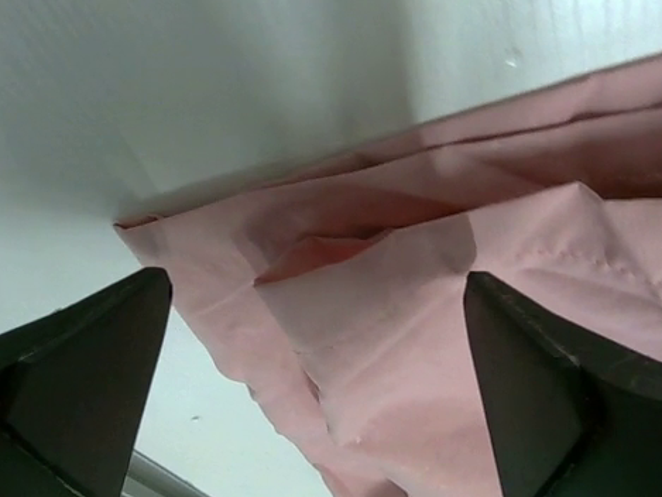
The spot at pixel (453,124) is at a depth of 13.9 cm.
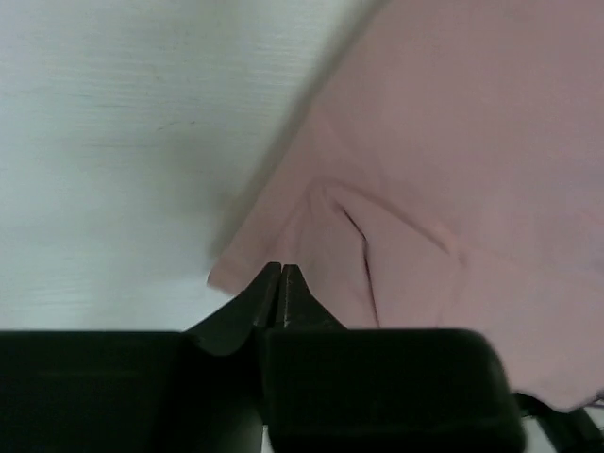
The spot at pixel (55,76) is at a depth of 13.6 cm.
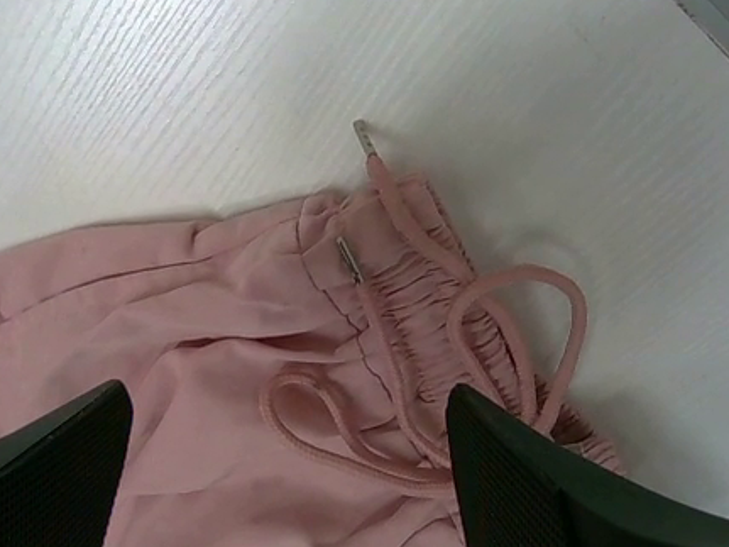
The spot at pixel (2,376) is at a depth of 25.3 cm.
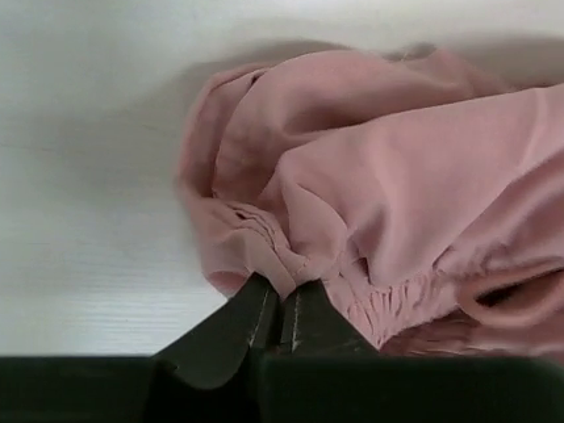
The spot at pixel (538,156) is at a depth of 16.3 cm.
